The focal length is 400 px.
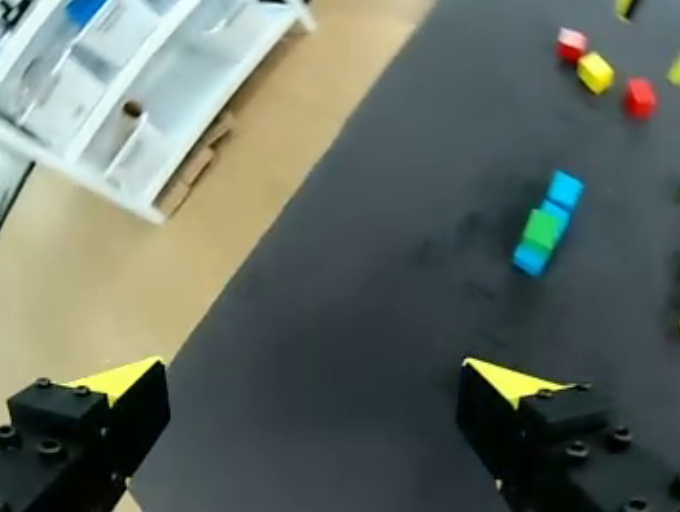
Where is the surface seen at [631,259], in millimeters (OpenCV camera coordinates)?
(306, 12, 343)

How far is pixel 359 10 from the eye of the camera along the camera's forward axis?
1557 mm

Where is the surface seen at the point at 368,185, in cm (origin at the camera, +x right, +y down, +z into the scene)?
(3.5, -8.5, 48.1)

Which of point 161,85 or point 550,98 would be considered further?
point 161,85

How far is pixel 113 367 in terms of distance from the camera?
147.1 centimetres

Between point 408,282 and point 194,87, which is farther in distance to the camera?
point 194,87

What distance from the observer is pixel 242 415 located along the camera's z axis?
1.475 ft

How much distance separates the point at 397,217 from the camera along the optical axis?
0.455 m

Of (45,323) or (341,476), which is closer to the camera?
(341,476)

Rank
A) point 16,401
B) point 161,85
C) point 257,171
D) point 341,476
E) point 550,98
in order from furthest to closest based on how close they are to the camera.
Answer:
point 161,85
point 257,171
point 550,98
point 341,476
point 16,401

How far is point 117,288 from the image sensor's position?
1.589 meters

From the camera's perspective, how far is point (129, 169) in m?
1.378

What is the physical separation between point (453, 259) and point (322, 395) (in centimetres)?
20.3

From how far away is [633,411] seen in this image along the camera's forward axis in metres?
0.302

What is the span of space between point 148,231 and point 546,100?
63.78 inches

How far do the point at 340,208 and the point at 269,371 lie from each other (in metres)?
0.212

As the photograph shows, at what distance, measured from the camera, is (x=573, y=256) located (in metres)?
0.370

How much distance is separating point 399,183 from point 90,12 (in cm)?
122.7

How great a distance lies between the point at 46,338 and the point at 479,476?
7.096ft

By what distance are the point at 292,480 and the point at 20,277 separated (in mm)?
2505

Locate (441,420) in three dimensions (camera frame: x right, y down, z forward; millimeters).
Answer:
(104, 167, 376)

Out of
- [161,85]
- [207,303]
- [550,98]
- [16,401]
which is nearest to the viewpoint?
[16,401]

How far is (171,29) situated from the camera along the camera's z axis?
1.152m
